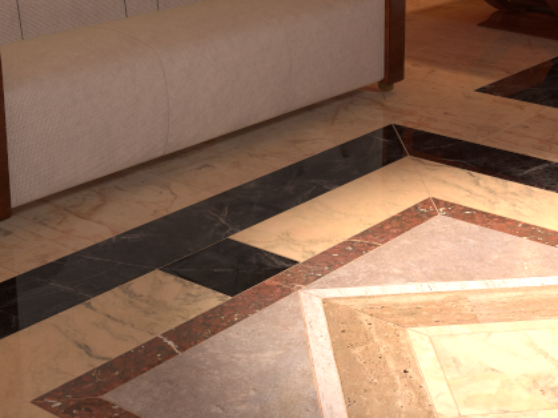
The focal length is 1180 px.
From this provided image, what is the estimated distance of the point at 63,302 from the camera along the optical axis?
2733 mm

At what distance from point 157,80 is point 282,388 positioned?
1252 millimetres

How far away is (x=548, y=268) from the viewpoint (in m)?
2.84

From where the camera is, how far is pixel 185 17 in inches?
142

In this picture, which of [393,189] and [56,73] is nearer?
[56,73]

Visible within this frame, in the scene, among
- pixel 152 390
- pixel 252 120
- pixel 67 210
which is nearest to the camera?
pixel 152 390

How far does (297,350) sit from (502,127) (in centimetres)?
162

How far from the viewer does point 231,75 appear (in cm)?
355

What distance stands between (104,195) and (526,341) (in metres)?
1.34

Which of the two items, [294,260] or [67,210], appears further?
[67,210]

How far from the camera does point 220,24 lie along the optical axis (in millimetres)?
3591

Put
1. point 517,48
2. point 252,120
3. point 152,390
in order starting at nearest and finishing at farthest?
point 152,390, point 252,120, point 517,48

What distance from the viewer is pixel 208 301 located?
2720mm

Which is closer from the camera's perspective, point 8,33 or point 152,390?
point 152,390

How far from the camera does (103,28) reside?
3.47m

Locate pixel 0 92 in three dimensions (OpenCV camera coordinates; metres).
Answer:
(-0.68, -0.29, 2.95)

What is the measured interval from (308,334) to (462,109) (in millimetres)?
1694

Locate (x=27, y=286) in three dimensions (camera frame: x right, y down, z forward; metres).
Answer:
(-0.57, 0.17, 2.81)

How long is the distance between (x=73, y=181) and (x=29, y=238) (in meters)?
0.22

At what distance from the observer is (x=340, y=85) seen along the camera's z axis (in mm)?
3981

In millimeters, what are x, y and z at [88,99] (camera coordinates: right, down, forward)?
(-502, -293, 3174)

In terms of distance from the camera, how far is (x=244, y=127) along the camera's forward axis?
3693mm

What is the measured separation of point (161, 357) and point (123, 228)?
70cm
